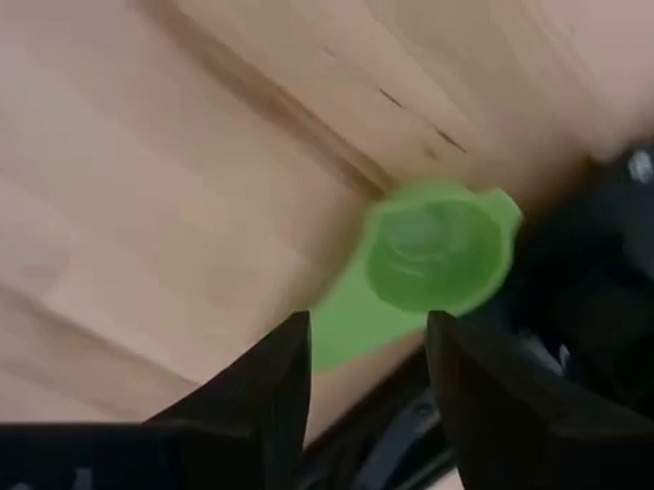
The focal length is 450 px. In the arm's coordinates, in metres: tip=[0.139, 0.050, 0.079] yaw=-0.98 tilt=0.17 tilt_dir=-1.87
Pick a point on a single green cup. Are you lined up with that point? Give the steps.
Single green cup: pixel (436, 260)
Where the gripper would land: (330, 189)
Error right in the image ≈ 0.047 m
Error up in the image ≈ -0.032 m
Image right, in the arm's axes = (cos(yaw), sin(yaw)) = (cos(-0.98), sin(-0.98)) = (0.557, -0.830)
Image up, in the arm's axes = (-sin(yaw), cos(yaw)) = (0.830, 0.557)
Move = error right × image right + error up × image up = 0.047 × (0.557, -0.830) + (-0.032) × (0.830, 0.557) = (0.000, -0.057) m
New position = tip + move = (0.139, 0.050) + (0.000, -0.057) = (0.139, -0.007) m
Distance to move = √(0.000² + (-0.057)²) = 0.057 m
Lined up (within 0.02 m)? 0.057 ≥ 0.02, so no
